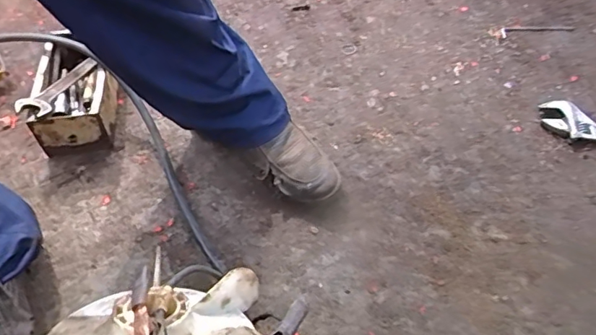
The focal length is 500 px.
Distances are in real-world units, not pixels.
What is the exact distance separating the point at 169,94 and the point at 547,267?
54.0cm

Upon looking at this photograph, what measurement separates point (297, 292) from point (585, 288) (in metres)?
0.37

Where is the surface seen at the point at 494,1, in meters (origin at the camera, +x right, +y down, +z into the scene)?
(0.400, -0.338, 0.996)

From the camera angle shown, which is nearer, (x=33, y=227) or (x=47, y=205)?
(x=33, y=227)

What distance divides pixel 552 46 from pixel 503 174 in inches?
12.75

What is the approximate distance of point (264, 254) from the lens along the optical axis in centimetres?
67.0

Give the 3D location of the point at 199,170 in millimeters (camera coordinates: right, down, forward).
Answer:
(-149, 3, 751)

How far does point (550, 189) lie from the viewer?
727 mm

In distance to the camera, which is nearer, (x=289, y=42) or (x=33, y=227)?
(x=33, y=227)

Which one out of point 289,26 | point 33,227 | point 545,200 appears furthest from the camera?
point 289,26

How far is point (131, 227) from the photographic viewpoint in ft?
2.27

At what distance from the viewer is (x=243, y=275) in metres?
0.47

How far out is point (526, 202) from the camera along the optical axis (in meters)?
0.71

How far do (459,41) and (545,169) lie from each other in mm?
299

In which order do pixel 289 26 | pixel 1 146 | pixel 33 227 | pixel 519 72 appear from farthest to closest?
pixel 289 26 → pixel 519 72 → pixel 1 146 → pixel 33 227

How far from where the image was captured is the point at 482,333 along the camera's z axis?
0.61 meters

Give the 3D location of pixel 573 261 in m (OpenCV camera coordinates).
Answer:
(0.365, 0.124, 0.664)

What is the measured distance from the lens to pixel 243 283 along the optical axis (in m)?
0.47

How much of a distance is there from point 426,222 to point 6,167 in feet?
2.07

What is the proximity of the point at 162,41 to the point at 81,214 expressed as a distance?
279 millimetres

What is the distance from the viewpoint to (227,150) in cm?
76.7

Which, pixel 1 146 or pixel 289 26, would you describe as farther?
pixel 289 26

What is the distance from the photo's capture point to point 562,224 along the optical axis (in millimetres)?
698
